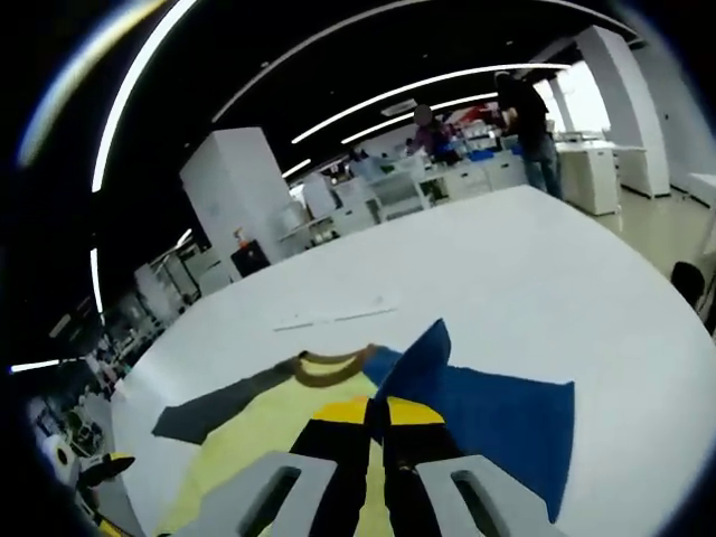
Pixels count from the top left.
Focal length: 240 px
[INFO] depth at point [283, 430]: 23.7 cm
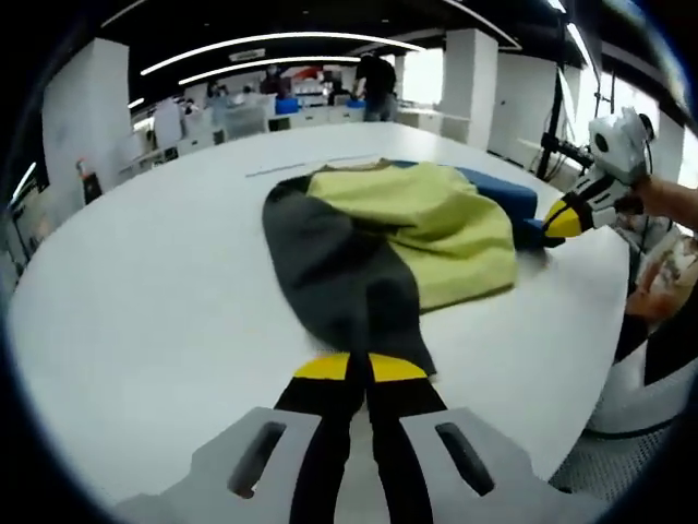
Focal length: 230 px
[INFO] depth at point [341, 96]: 347.6 cm
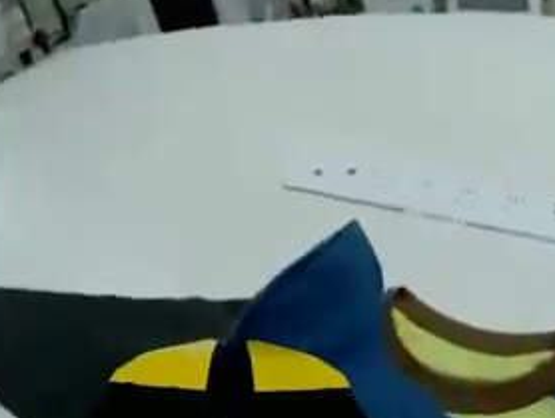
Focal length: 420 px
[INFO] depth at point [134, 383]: 8.2 cm
